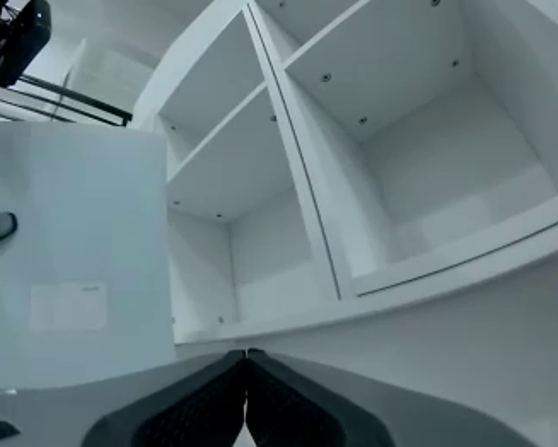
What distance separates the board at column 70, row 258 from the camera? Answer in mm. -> around 235 millimeters
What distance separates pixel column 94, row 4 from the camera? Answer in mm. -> around 2350 millimeters
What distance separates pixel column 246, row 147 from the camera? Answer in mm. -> around 461 millimeters
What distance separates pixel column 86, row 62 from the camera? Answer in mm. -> around 2712 millimeters
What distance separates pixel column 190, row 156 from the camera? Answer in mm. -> around 460 millimeters
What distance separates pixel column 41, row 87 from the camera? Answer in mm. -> around 1759 millimeters
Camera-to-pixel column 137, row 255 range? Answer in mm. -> around 284 millimeters
